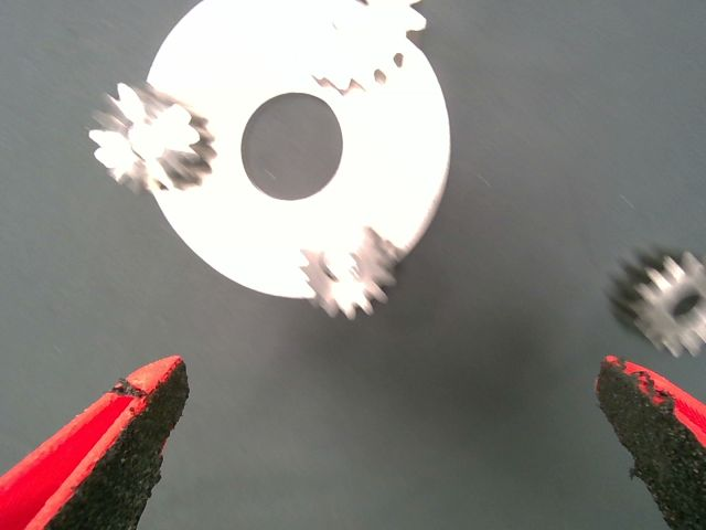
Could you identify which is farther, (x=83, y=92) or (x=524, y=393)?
(x=524, y=393)

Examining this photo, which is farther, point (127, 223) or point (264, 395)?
point (264, 395)

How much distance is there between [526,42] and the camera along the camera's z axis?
183 millimetres

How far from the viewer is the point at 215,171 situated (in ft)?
0.63

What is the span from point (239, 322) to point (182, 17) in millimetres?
144

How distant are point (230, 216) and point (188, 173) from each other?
2.6 centimetres

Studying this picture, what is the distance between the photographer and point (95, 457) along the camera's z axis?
6.5 centimetres

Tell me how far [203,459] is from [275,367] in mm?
71

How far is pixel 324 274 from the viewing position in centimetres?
19.7

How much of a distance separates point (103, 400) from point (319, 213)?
0.13 meters

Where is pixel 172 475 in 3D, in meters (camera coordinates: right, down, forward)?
(-0.106, 0.122, 0.237)

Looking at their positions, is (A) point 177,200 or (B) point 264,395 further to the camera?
(B) point 264,395

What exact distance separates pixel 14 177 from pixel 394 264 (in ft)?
0.62

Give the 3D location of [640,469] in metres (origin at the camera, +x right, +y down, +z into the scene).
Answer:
(0.058, 0.043, 0.086)

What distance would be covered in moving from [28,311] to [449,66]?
0.24 m

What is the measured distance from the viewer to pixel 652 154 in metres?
0.19

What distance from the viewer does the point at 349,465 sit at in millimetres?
235

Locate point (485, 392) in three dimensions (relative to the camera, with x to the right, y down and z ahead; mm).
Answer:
(67, 71, 225)

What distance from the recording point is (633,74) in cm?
18.6

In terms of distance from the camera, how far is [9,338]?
0.732ft

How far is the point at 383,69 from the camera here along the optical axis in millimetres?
181
